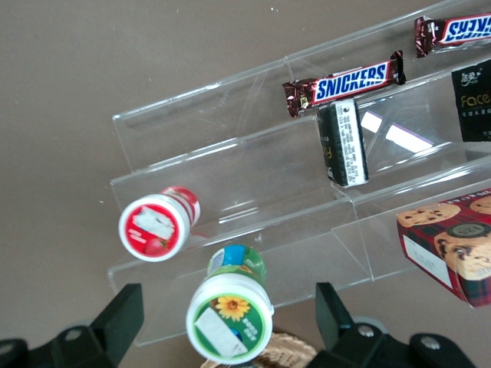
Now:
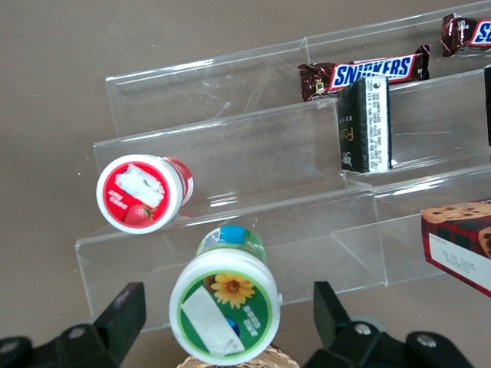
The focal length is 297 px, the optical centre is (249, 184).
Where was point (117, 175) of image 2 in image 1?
[134, 217]
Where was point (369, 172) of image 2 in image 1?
[348, 185]
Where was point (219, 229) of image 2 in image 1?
[223, 250]
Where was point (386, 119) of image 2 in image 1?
[358, 137]
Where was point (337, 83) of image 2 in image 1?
[319, 96]
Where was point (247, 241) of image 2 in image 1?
[246, 260]
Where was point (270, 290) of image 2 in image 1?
[262, 305]
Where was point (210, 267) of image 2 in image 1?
[213, 292]
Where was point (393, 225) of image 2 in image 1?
[373, 229]
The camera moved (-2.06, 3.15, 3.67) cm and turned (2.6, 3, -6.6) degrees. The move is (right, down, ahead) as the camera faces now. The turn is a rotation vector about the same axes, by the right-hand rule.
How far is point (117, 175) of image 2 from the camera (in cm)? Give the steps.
Same point in image 1: (134, 217)
Lens distortion: small
Corrected for the turn = (134, 217) rotated by (-2.6, -3, 6.6) degrees = (111, 217)
Parallax in y = 217 - 175 = 42 px
Pixels from centre = 217 - 184 = 33 px
Depth = (focal length * move down - pixels from centre * move ahead) / parallax = (297 * 3.15 - 33 * 3.67) / 42 = (935.55 - 121.11) / 42 = 814.44 / 42 = 19.4 cm
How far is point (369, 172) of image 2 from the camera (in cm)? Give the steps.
Same point in image 1: (348, 185)
Lens distortion: small
Corrected for the turn = (348, 185) rotated by (-2.6, -3, 6.6) degrees = (330, 209)
Parallax in x = 330 - 369 = -39 px
Pixels from centre = 330 - 249 = 81 px
Depth = (focal length * move right - pixels from centre * move ahead) / parallax = (297 * (-2.06) - 81 * 3.67) / (-39) = (-611.82 - 297.27) / (-39) = -909.09 / (-39) = 23.3 cm
